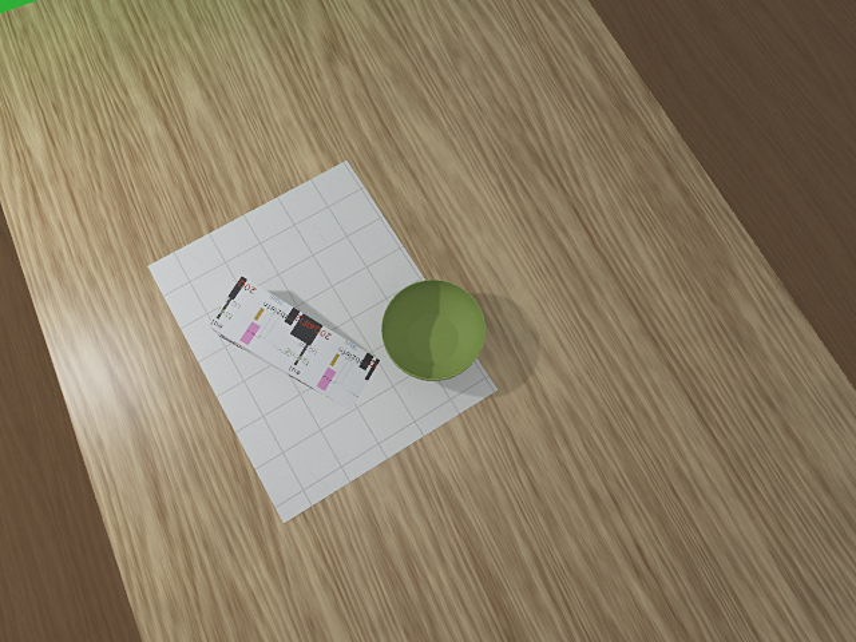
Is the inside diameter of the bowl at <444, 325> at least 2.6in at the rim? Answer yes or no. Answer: yes
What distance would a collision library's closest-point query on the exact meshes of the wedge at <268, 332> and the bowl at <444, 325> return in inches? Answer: approx. 1.0in
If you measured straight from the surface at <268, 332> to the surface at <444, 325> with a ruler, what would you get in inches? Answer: approx. 8.8in
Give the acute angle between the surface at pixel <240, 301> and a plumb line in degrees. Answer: approx. 75°
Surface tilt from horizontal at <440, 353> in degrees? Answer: approx. 1°
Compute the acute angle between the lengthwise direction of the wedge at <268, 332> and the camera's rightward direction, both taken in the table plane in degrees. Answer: approx. 29°
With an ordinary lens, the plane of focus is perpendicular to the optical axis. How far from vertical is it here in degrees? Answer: approx. 73°
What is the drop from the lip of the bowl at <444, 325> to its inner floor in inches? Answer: approx. 1.8in
